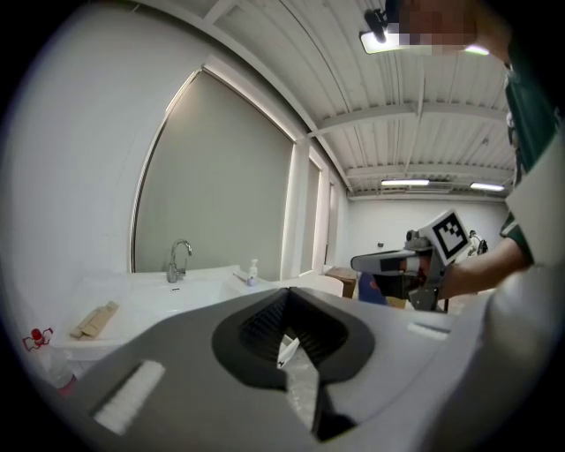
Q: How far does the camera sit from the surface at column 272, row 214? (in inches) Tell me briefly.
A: Along the camera's viewing axis, the surface at column 272, row 214 is 62.4 inches out.
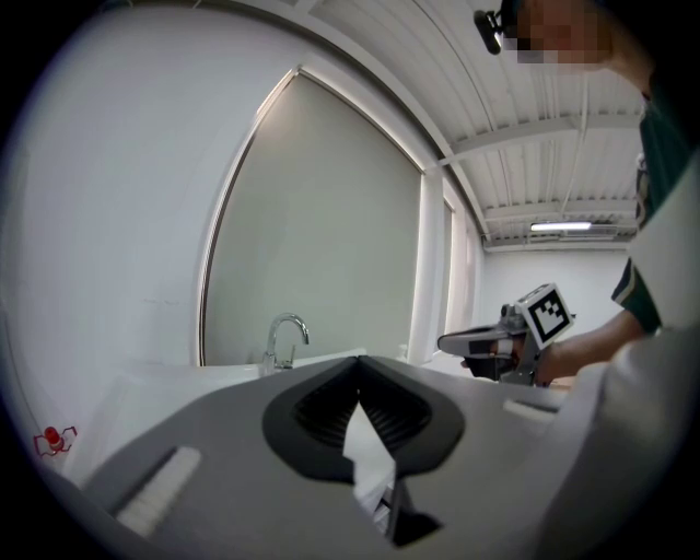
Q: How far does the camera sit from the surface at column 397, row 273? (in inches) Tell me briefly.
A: Along the camera's viewing axis, the surface at column 397, row 273 is 51.0 inches out.
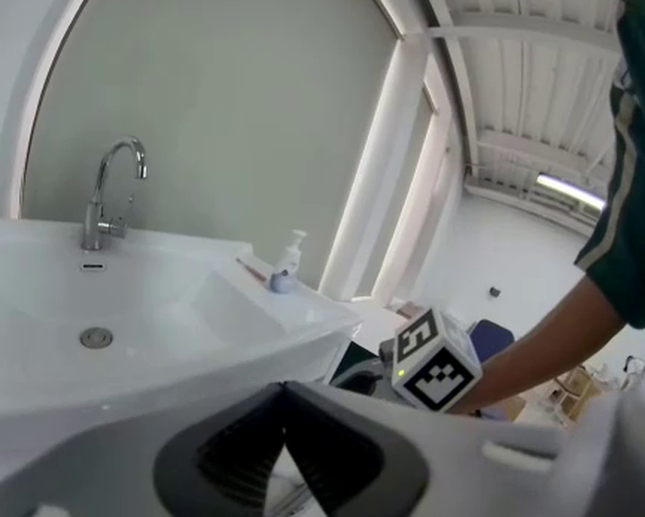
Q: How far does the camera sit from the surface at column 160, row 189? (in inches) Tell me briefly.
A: Along the camera's viewing axis, the surface at column 160, row 189 is 23.0 inches out.
